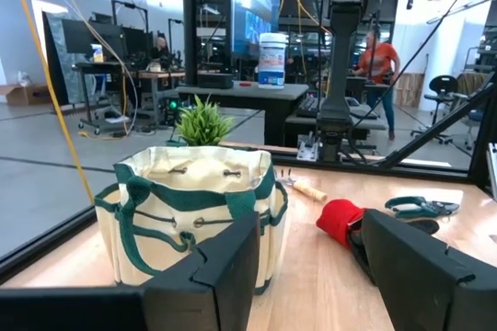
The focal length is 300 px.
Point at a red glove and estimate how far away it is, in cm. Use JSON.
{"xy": [340, 212], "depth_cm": 43.6}
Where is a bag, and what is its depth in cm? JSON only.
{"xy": [155, 208], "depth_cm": 26.2}
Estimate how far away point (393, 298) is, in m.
0.084
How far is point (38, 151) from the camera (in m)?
3.374
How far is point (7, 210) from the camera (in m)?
2.141
